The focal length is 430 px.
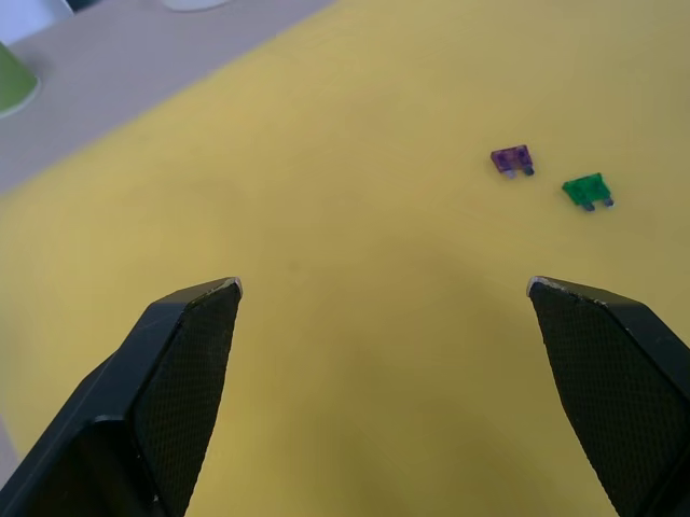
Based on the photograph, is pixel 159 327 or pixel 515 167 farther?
pixel 515 167

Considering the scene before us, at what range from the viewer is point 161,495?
0.202ft

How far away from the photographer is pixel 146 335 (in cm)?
6.6

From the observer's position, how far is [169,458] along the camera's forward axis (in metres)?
0.064

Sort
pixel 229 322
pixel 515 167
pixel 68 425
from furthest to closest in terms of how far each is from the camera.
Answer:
pixel 515 167 → pixel 229 322 → pixel 68 425

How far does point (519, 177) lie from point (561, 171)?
0.066 ft

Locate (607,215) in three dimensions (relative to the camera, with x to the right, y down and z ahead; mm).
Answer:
(117, -16, 184)

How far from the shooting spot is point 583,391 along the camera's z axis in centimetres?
7.9

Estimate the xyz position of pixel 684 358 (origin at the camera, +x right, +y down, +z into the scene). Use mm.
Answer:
(52, 16, 62)

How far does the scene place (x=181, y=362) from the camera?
0.068 meters

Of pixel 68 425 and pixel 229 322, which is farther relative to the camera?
pixel 229 322

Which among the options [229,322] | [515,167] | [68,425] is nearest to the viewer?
[68,425]

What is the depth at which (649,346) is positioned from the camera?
0.212 feet

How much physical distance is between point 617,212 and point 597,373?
13.9 cm

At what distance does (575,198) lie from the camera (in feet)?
0.632

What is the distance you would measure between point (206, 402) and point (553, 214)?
17.0 centimetres

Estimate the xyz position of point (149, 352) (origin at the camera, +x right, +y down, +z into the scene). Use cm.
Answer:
(-2.9, 1.5, 6.3)

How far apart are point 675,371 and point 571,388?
2.6 centimetres

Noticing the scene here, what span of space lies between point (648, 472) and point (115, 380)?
0.080 metres

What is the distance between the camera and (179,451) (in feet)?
0.219

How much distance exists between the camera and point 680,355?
63 mm
